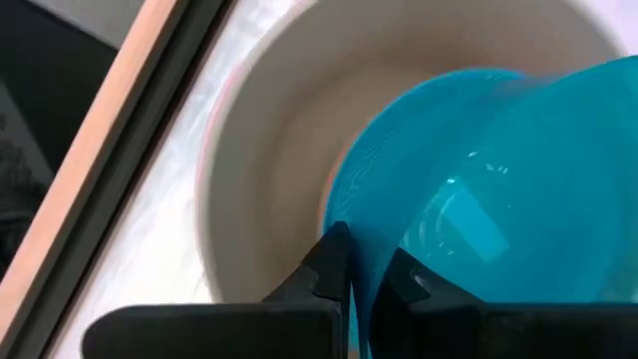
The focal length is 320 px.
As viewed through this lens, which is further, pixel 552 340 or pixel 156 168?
pixel 156 168

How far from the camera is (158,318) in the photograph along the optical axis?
36 mm

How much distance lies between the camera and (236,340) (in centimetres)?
3.6

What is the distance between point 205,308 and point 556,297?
0.397 ft

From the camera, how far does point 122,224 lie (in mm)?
204

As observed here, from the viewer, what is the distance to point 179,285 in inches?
8.39

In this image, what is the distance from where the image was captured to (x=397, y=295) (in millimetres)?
63

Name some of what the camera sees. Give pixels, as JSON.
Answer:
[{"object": "pale bowl", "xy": [269, 140]}]

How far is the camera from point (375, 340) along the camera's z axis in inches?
3.09

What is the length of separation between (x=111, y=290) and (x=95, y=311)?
0.02 meters

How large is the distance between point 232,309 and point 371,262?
0.05 m

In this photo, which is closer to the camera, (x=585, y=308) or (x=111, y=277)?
(x=585, y=308)

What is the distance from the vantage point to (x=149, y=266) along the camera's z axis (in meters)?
0.21

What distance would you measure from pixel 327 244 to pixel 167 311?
0.181 feet

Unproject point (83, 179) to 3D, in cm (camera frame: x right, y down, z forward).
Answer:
(-13.3, -0.1, 17.8)

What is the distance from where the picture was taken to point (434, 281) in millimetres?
67

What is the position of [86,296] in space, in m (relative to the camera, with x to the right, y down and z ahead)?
(-0.155, 0.075, 0.210)
